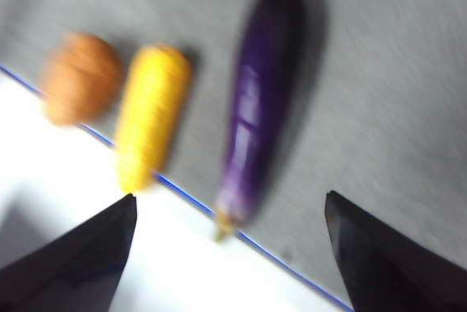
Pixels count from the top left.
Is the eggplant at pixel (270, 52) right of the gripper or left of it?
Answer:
Right
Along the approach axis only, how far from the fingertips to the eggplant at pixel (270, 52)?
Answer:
15 centimeters
